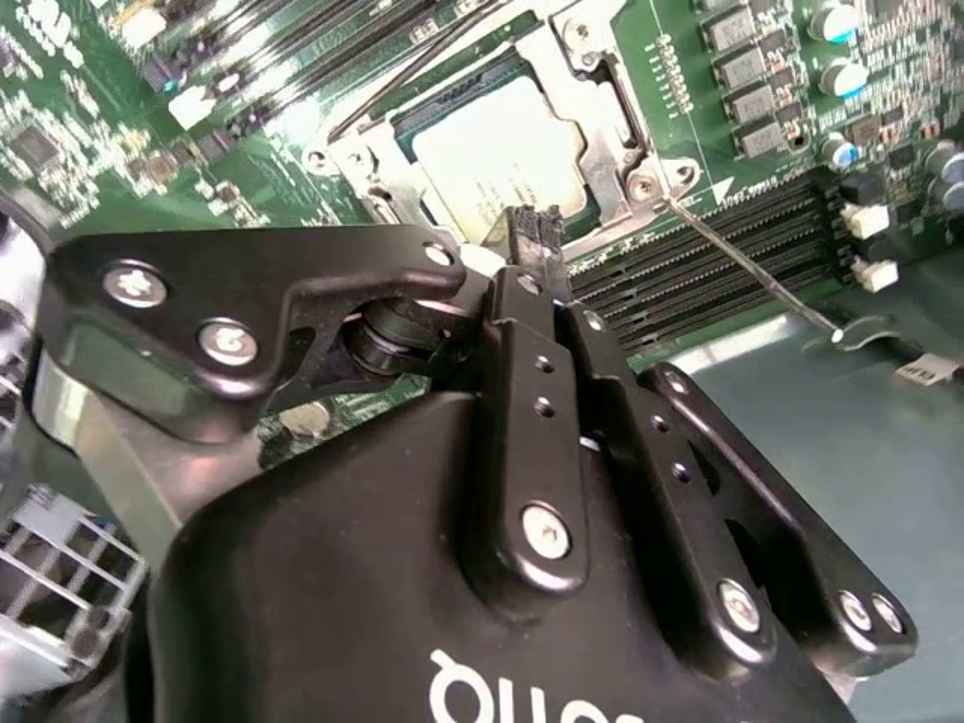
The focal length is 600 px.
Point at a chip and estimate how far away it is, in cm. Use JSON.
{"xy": [738, 71], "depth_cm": 15.4}
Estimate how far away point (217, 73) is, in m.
0.158
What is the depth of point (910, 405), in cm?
16.3
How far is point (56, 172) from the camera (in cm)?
18.3
